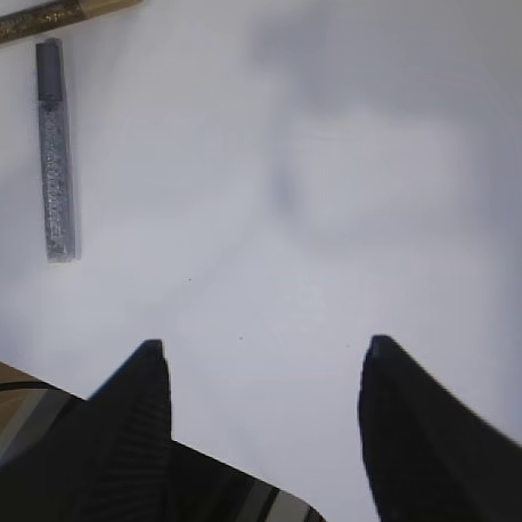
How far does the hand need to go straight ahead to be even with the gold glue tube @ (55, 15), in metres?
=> 0.254 m
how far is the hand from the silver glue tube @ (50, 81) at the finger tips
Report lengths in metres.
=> 0.274 m
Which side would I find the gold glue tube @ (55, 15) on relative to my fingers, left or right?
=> Left
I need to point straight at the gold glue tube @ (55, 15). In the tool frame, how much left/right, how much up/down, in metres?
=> Left 0.114 m and up 0.055 m
